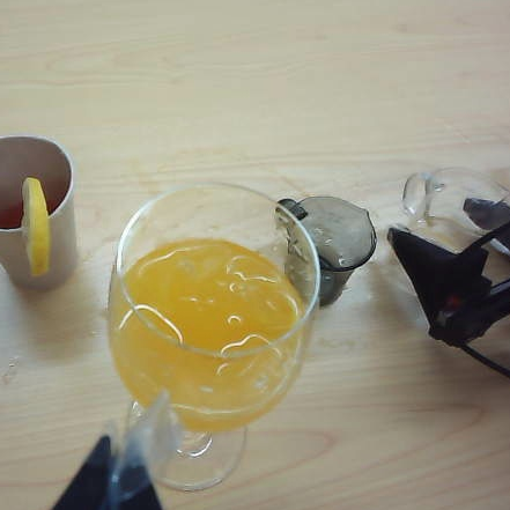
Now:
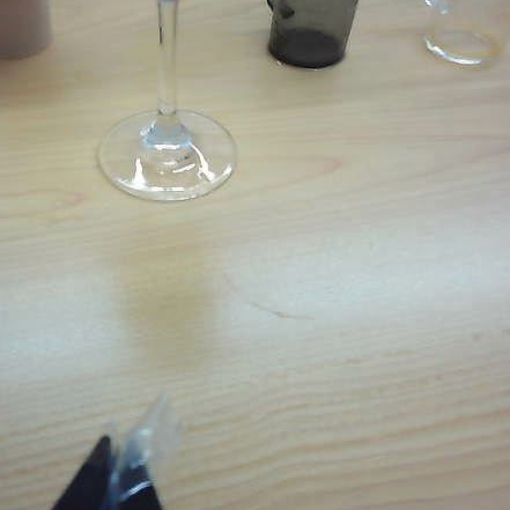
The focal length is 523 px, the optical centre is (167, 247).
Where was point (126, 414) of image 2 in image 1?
out of view
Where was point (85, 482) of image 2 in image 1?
on the gripper
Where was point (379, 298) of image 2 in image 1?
out of view
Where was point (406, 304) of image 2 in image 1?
out of view
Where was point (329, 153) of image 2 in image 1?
[326, 426]
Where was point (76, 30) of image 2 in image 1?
[100, 246]
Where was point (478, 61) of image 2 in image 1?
hidden
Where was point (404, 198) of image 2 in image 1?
[385, 486]
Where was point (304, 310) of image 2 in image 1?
out of view
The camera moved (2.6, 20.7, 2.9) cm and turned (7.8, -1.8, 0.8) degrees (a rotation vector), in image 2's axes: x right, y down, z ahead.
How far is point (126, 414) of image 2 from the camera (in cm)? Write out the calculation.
Same point in image 1: out of view, so can't triangulate
Depth by eye ≈ 19.1 cm
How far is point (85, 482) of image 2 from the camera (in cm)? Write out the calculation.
Same point in image 1: it moves with the camera, so can't triangulate
Depth by eye ≈ 8.4 cm
